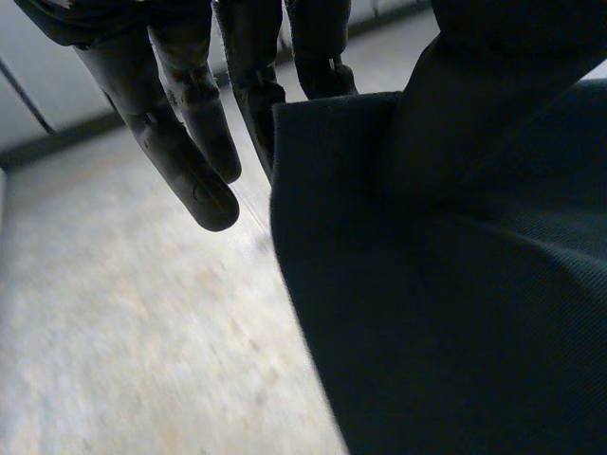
range to pixel (386, 85) - 102.2 centimetres
pixel (305, 364) range from camera - 51.5 centimetres
